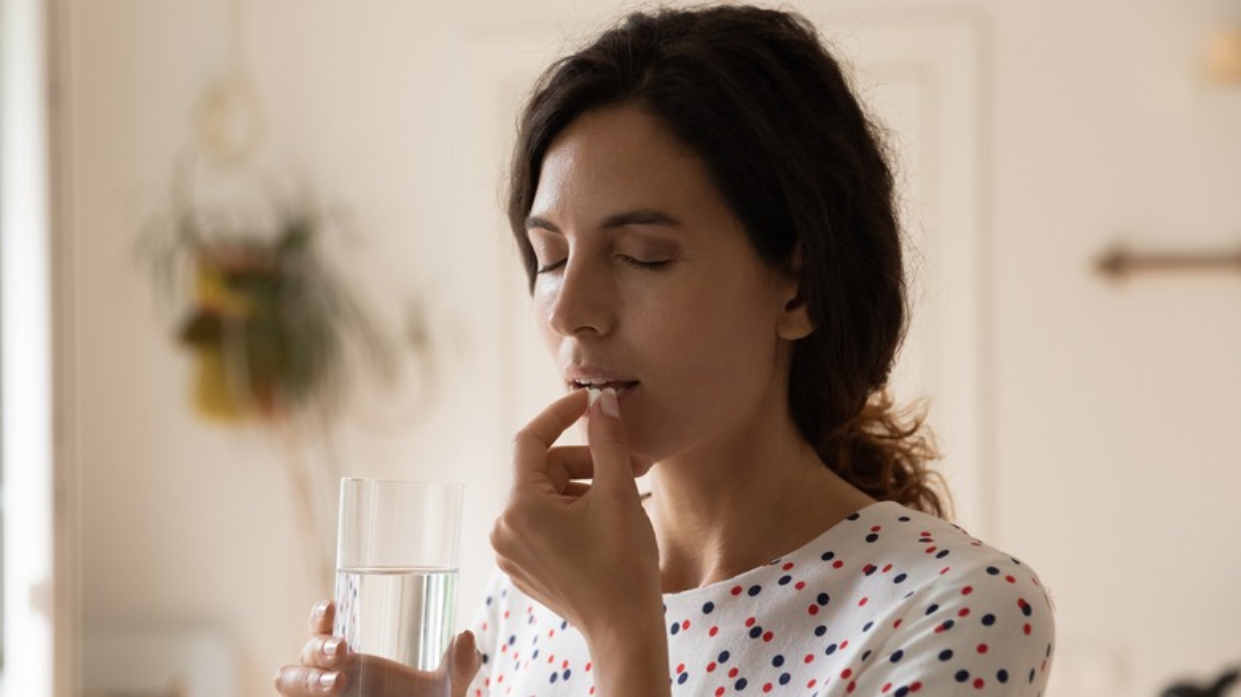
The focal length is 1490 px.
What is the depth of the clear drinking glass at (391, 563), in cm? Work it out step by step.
Opposite edges: (403, 480), (391, 661)
Physical size ≈ 12.8 cm
Size in pixels = √((403 - 391)² + (661 - 480)²) = 181 px
Distance = focal length · physical size / size in pixels = 1490 · 12.8 / 181 = 105.4 cm
